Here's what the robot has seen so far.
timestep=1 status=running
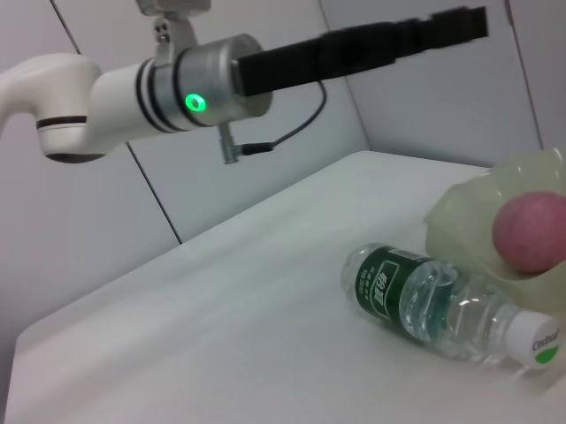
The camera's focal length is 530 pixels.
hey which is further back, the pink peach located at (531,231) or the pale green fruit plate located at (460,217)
pale green fruit plate

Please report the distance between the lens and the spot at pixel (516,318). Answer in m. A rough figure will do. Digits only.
0.32

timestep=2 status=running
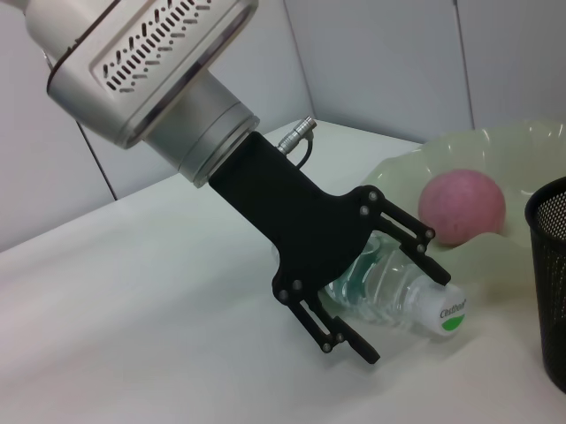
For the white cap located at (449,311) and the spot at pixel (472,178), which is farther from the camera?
spot at pixel (472,178)

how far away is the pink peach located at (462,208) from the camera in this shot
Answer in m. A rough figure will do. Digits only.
0.41

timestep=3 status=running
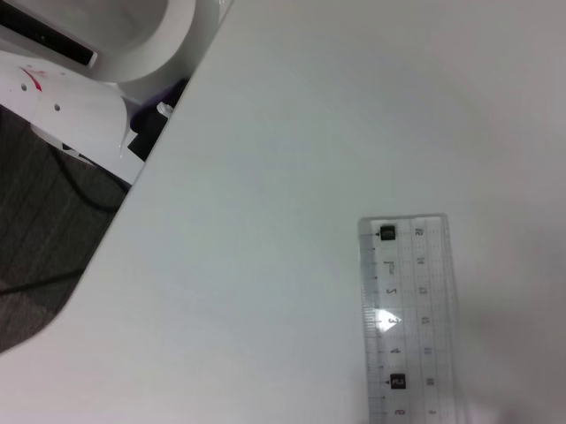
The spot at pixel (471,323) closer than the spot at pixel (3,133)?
yes

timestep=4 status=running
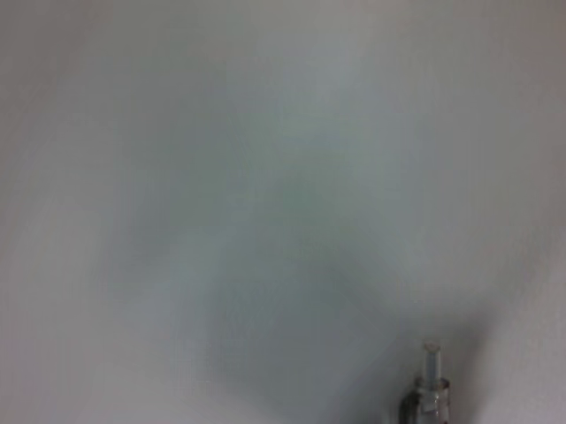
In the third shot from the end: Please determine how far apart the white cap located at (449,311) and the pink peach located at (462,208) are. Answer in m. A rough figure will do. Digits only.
0.11

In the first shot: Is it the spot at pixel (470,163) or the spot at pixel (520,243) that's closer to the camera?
spot at pixel (520,243)

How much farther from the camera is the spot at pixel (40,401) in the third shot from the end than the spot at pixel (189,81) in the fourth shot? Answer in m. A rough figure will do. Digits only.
0.25

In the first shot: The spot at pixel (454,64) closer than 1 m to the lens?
yes

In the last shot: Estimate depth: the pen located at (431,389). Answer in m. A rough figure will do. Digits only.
0.18

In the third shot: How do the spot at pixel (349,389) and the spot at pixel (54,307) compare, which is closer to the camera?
spot at pixel (349,389)

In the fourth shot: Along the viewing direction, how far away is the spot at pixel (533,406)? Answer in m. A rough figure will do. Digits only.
0.18

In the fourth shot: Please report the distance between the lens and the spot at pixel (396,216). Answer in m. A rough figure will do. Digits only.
0.18

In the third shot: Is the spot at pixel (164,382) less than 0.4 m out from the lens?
yes

